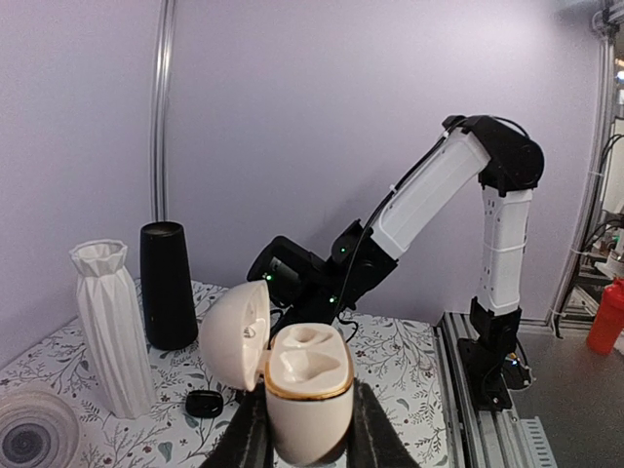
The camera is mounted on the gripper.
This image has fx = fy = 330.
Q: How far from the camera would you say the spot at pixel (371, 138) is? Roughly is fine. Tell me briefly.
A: It's 655 mm away.
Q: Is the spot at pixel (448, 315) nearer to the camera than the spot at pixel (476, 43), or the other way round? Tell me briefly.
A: The closer one is the spot at pixel (476, 43).
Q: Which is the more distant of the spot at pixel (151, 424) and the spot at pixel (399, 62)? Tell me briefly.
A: The spot at pixel (399, 62) is further.
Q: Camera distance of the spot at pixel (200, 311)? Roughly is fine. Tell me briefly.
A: Around 656 mm.
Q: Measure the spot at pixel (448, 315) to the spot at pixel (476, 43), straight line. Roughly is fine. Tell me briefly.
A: It's about 603 mm.
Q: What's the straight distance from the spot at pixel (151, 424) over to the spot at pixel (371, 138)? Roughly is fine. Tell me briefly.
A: Just about 635 mm.
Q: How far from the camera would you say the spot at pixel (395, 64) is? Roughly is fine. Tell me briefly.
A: It's 601 mm away.
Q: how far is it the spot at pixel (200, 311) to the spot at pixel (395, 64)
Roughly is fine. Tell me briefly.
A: 647 mm
